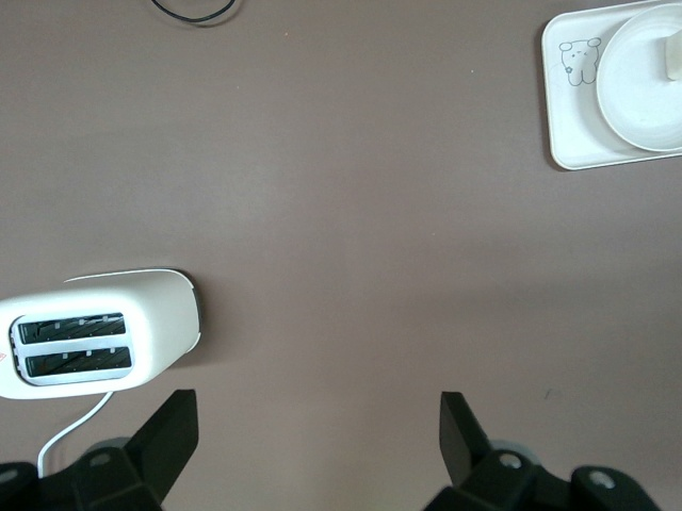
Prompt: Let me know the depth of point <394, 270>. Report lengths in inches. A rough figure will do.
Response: 25 inches.

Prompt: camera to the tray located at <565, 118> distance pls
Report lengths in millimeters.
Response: 598 millimeters.

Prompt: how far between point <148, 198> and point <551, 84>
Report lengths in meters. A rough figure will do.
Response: 0.62 meters.

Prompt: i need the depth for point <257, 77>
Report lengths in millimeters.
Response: 598 millimeters.

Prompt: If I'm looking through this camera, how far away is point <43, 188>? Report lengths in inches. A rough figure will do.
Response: 24 inches.

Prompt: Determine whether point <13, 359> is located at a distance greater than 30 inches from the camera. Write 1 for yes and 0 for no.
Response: 0

